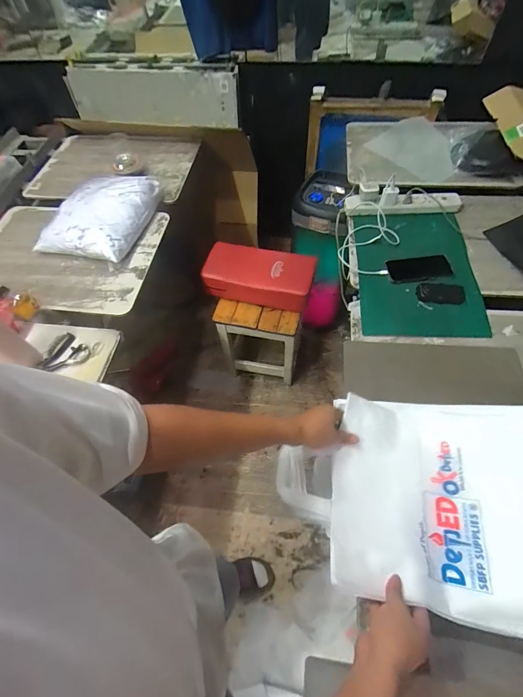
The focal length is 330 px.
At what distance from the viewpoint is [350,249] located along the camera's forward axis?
0.94 m

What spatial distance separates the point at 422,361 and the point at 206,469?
3.175 feet

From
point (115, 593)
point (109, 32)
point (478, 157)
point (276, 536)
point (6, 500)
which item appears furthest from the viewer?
point (109, 32)

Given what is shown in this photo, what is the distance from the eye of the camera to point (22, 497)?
0.694 ft

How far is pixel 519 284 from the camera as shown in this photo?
83.6 centimetres

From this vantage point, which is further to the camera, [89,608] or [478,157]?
[478,157]

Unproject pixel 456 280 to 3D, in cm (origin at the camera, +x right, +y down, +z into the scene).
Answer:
(49.5, -17.4, 84.2)

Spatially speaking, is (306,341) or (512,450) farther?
(306,341)

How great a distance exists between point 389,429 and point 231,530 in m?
0.92

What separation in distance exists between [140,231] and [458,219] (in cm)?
92.6

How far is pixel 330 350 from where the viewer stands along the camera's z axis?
5.500ft

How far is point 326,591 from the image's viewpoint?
3.750 ft

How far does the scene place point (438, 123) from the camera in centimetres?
123.3

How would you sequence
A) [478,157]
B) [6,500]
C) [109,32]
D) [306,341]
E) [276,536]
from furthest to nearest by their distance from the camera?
[109,32] > [306,341] > [276,536] > [478,157] > [6,500]

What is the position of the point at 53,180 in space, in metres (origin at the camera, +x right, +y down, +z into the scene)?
(-0.713, -0.575, 1.133)

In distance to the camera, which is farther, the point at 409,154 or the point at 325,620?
the point at 409,154

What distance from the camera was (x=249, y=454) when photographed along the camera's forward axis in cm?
140.3

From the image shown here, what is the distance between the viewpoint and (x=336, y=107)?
3.989 ft

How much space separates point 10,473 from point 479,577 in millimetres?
611

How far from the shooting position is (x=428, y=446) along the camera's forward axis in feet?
1.99

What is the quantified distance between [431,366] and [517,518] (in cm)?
34.2

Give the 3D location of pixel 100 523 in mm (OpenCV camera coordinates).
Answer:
(-132, 143, 270)

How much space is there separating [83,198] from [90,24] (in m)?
1.84
